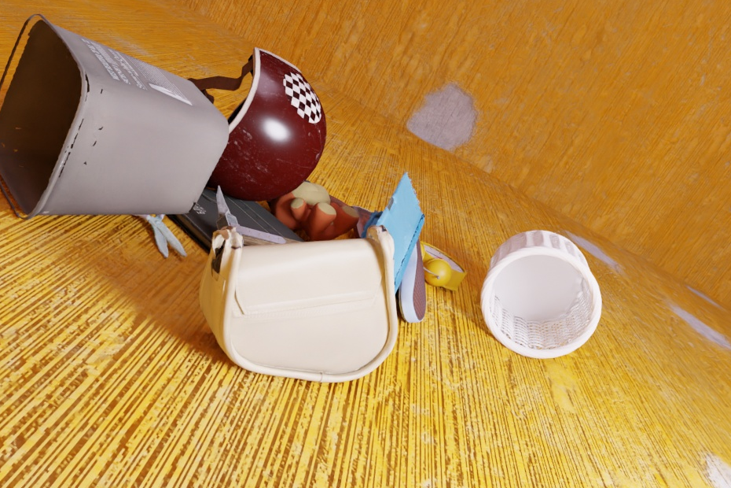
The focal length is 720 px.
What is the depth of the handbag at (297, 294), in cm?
79.3
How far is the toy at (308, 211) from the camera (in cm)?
119.2
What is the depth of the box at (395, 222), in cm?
111.7
